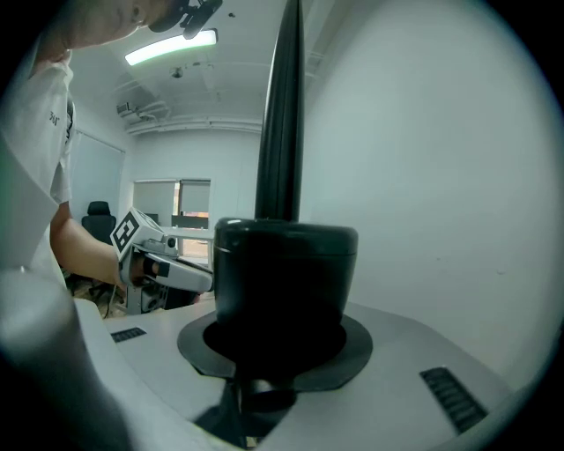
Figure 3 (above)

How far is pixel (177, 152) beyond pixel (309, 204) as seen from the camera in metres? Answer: 0.74 m
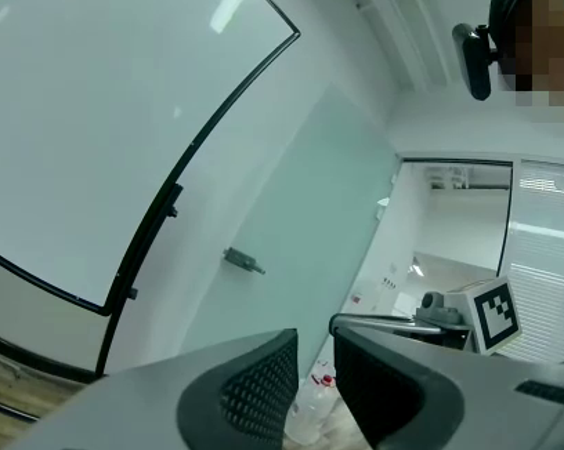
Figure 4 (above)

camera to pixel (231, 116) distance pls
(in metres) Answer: 1.00 m
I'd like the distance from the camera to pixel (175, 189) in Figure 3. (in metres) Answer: 2.31 m
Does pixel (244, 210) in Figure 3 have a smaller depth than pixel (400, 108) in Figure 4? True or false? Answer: false
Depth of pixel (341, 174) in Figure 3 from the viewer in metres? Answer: 0.90 m
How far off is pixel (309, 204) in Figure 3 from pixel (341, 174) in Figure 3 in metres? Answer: 0.58 m
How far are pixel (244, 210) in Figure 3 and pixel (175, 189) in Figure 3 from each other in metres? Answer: 1.59 m
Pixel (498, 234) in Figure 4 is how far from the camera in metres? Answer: 1.78 m
